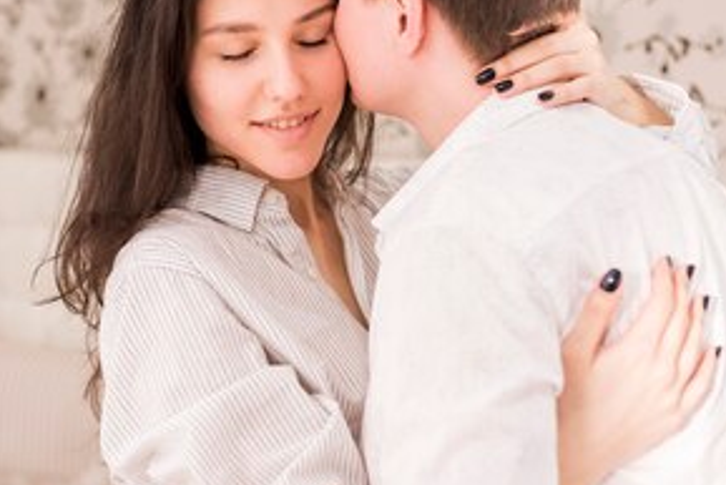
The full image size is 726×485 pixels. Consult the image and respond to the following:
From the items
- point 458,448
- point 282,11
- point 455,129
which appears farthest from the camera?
point 282,11

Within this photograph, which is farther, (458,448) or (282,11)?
(282,11)

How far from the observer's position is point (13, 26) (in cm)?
376

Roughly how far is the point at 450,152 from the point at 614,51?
180 centimetres

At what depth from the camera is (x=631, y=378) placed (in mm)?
1041

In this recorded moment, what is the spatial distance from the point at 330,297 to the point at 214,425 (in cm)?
28

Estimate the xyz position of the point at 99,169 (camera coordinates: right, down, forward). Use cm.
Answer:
(-27, -8, 144)

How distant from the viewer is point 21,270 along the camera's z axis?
365cm

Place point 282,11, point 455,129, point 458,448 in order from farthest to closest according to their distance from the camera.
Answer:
1. point 282,11
2. point 455,129
3. point 458,448

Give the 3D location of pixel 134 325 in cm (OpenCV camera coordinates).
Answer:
(-22, 8, 134)

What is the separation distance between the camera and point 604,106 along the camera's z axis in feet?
3.96

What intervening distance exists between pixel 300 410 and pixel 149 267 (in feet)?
0.69

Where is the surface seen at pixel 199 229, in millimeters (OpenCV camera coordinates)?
(-166, -13, 1411)

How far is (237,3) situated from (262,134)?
138 mm

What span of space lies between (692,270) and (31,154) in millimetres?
2805

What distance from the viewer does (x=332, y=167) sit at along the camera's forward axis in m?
1.72

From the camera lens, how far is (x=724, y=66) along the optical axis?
271cm

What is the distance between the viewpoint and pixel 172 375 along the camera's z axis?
4.23 feet

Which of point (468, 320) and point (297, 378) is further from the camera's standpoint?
point (297, 378)

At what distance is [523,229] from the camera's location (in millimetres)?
996

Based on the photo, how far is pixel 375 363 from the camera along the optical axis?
40.6 inches

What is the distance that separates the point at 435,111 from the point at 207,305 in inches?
11.9
